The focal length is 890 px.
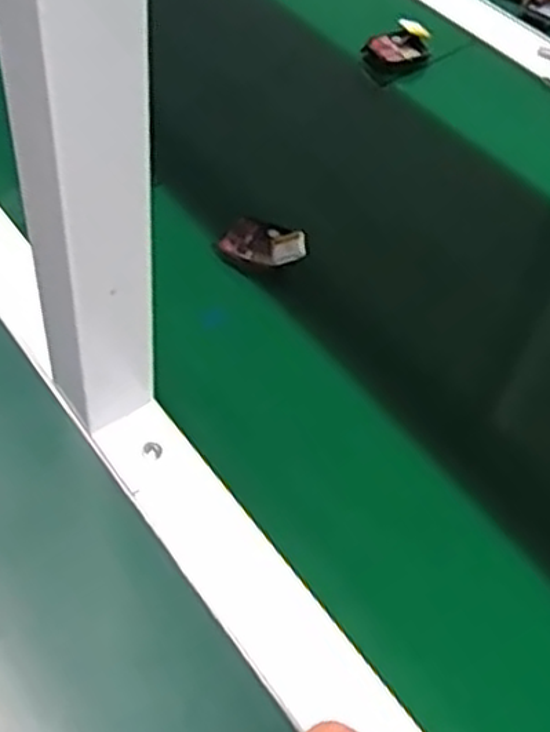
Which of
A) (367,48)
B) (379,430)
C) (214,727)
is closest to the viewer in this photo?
(214,727)

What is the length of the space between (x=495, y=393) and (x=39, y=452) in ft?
1.866

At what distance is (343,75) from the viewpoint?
655 mm

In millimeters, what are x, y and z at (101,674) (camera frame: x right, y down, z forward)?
(-74, 129, 380)

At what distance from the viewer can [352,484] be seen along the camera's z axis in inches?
18.87

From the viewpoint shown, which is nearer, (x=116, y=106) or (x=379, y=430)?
(x=116, y=106)

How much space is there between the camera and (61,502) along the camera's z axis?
420 millimetres

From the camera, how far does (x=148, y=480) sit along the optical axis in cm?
43.8

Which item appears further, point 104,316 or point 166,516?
point 166,516

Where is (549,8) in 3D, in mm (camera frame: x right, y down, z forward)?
(219, -287, 714)

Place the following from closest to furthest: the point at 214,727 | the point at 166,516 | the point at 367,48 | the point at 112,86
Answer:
the point at 112,86 → the point at 214,727 → the point at 166,516 → the point at 367,48

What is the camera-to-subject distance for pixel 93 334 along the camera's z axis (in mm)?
391

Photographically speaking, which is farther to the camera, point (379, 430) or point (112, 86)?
point (379, 430)

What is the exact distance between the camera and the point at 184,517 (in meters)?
0.431

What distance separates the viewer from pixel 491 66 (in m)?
0.671

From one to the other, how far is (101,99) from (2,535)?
0.213 metres

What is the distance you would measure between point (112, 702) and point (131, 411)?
0.138 meters

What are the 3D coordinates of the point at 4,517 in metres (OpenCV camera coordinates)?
(-0.127, 0.071, 0.414)

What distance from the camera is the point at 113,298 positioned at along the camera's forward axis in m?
0.380

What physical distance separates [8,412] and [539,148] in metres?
0.446

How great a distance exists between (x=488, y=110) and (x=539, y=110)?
36 mm

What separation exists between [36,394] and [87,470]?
50 mm

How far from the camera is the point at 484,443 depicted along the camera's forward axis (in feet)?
3.104
